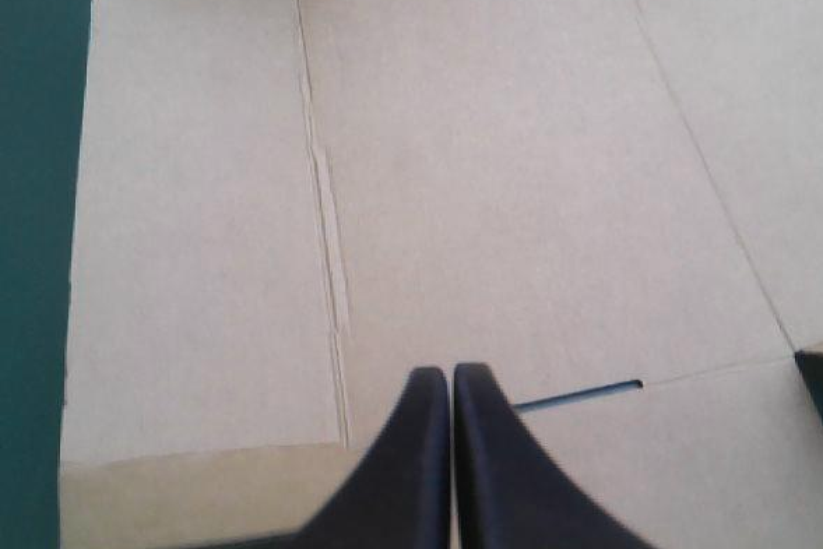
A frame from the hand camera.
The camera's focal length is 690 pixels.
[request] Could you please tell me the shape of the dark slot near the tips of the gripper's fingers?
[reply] The slot is a long, thin, straight strip.
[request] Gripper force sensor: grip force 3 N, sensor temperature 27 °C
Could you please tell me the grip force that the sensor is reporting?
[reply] The reported grip force is 3 N.
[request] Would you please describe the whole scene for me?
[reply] A large piece of pale brown cardboard with fold lines and a narrow slot lies opened out and fills most of the view. A dark green surface shows along the left side. Two dark gripper fingers reach in from the bottom, with their tips close together.
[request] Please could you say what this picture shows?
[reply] The picture shows a robot gripper's two dark fingers over a large, creased sheet of pale brown cardboard, with a dark green surface at the left.
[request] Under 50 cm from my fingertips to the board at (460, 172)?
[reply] Yes
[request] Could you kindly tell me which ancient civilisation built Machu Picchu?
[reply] Machu Picchu was built by the Inca.
